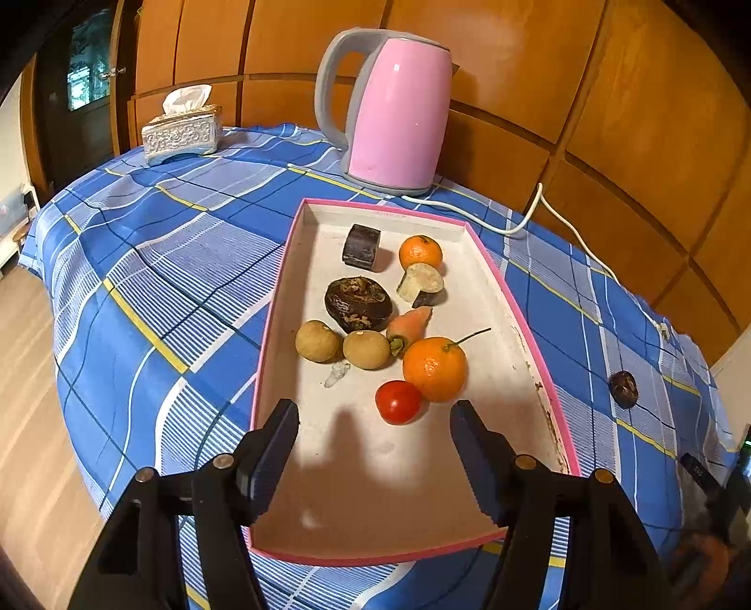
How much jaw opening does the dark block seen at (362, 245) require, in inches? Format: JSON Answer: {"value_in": 1.1}
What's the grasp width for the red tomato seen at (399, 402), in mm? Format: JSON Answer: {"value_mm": 26}
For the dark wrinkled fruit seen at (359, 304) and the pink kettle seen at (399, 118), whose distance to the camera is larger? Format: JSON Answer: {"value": "pink kettle"}
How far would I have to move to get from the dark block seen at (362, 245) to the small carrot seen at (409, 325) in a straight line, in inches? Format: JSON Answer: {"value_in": 3.3}
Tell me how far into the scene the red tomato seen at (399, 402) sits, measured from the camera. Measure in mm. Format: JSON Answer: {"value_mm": 154}
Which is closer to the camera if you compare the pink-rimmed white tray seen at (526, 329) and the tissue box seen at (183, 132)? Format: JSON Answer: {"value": "pink-rimmed white tray"}
